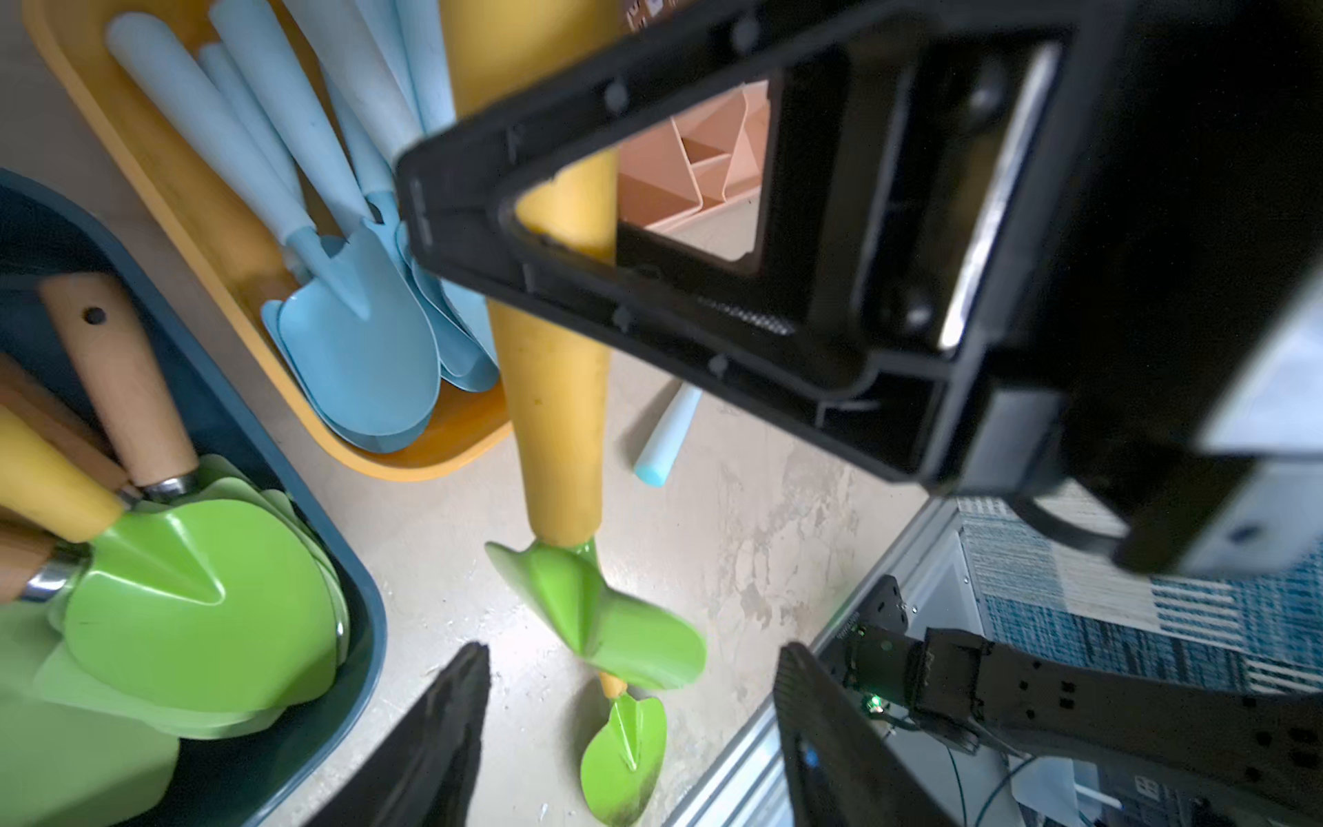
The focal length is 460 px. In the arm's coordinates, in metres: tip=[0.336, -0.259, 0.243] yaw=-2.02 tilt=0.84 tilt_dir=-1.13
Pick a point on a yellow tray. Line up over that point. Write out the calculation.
Yellow tray: pixel (218, 233)
Where the gripper would land: (588, 633)
Offset right in the image ≈ -0.103 m
Offset up in the image ≈ 0.146 m
Image right, in the arm's axes = (cos(yaw), sin(yaw)) = (cos(-2.02), sin(-2.02)) = (-0.434, -0.901)
Image up, in the arm's axes = (-sin(yaw), cos(yaw)) = (0.901, -0.434)
Move = offset right × image right + offset up × image up = -0.103 × (-0.434, -0.901) + 0.146 × (0.901, -0.434) = (0.176, 0.029) m
Target = tip + move = (0.336, -0.259) + (0.176, 0.029) = (0.512, -0.230) m
Distance to move = √(0.176² + 0.029²) = 0.178 m
Lined up to begin with (within 0.02 m)? 0.178 ≥ 0.02, so no
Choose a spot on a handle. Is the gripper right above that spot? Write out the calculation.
Handle: pixel (291, 113)
Where the gripper would land: (588, 633)
Offset right in the image ≈ -0.078 m
Offset up in the image ≈ 0.192 m
Image right, in the arm's axes = (cos(yaw), sin(yaw)) = (cos(-2.02), sin(-2.02)) = (-0.434, -0.901)
Image up, in the arm's axes = (-sin(yaw), cos(yaw)) = (0.901, -0.434)
Move = offset right × image right + offset up × image up = -0.078 × (-0.434, -0.901) + 0.192 × (0.901, -0.434) = (0.207, -0.013) m
Target = tip + move = (0.336, -0.259) + (0.207, -0.013) = (0.543, -0.272) m
Distance to move = √(0.207² + (-0.013)²) = 0.207 m
Lined up (within 0.02 m)? 0.207 ≥ 0.02, so no
